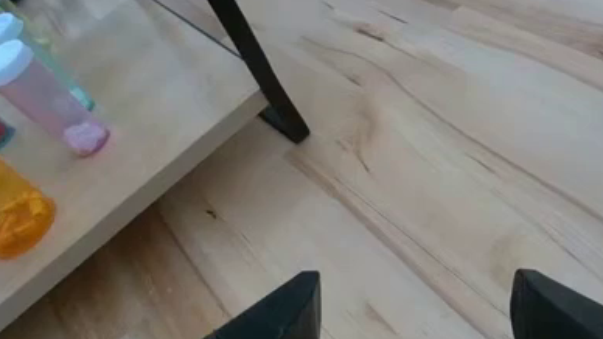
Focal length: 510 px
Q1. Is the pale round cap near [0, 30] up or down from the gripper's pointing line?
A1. up

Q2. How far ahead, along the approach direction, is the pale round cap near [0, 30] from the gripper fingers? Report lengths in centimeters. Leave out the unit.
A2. 17.7

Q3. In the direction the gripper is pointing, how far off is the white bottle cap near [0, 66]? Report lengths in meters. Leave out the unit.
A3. 0.147

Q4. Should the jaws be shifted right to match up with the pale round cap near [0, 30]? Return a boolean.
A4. false

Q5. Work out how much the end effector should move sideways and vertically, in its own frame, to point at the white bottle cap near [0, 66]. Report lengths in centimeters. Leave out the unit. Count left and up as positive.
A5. [18.2, 3.4]

